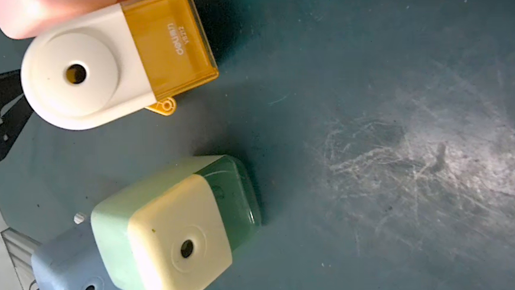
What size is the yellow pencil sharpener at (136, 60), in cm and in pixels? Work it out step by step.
Physical size ≈ 8.4 cm
Edges: (26, 97), (205, 38)
Apparent size = sqrt((205 - 26)^2 + (97 - 38)^2) = 188 px
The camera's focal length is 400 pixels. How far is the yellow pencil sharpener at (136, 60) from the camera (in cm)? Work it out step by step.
Depth = focal length * physical size / apparent size = 400 * 8.4 / 188 = 17.9 cm
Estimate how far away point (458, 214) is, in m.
0.17
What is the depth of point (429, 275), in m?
0.19
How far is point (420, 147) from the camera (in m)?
0.17
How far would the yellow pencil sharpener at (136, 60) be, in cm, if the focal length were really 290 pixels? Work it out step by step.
Depth = focal length * physical size / apparent size = 290 * 8.4 / 188 = 13.0 cm
